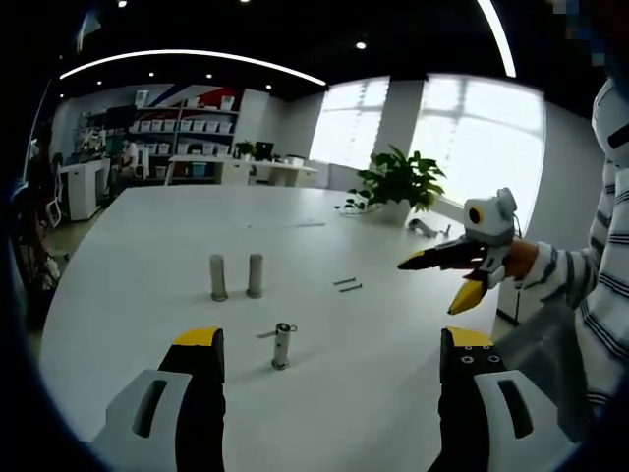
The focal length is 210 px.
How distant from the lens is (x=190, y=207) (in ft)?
1.817

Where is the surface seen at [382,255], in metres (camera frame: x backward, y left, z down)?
(-0.543, -0.145, 0.039)

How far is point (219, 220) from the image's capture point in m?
0.512

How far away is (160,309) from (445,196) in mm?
2667

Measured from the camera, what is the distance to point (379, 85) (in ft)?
9.042

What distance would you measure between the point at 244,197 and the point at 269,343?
27.58 inches

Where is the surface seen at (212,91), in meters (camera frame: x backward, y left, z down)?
(-3.588, 2.885, -3.696)

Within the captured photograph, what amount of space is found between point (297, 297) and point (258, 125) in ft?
18.470

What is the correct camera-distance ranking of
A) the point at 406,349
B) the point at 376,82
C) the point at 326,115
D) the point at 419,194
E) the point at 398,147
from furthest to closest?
the point at 326,115, the point at 376,82, the point at 398,147, the point at 419,194, the point at 406,349

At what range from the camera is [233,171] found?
2.546 m

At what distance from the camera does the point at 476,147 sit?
1.816m

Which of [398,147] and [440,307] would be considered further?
[398,147]

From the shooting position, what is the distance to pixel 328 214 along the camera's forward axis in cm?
79.7

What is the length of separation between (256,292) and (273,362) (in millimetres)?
119

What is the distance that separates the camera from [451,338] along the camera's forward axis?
0.084 m

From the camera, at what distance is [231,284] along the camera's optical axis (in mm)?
297

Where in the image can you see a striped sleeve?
[580, 296]

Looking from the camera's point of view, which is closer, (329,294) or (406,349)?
(406,349)
